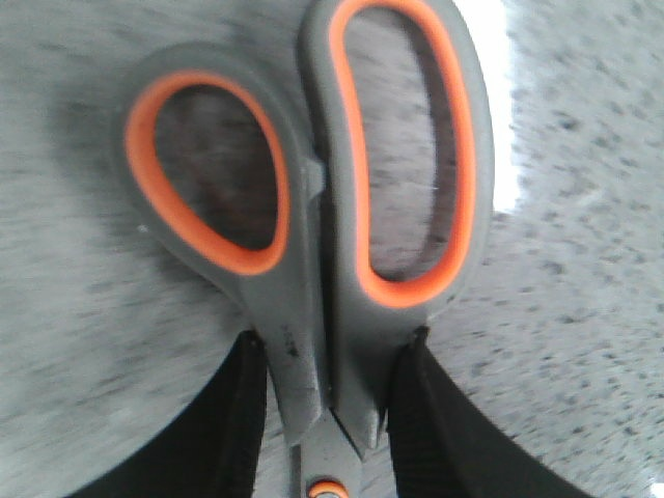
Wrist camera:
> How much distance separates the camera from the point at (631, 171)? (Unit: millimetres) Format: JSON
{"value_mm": 119}
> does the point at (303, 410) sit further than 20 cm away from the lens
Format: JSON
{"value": false}
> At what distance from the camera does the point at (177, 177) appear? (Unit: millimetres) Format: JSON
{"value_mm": 122}
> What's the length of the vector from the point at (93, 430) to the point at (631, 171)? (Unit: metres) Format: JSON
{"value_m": 0.15}
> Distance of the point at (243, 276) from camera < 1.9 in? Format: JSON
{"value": false}
